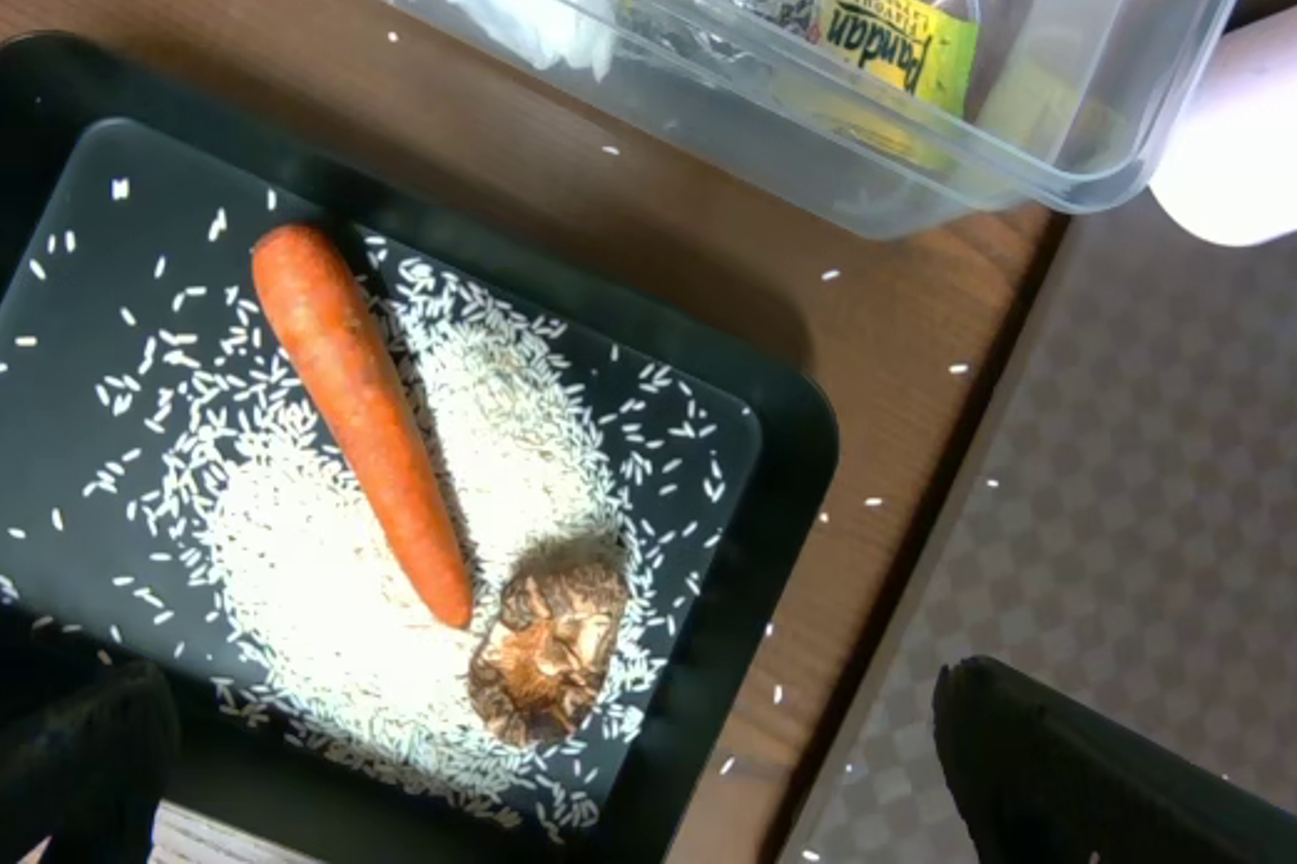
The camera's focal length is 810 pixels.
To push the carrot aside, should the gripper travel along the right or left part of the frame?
left

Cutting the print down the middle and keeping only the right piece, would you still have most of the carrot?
no

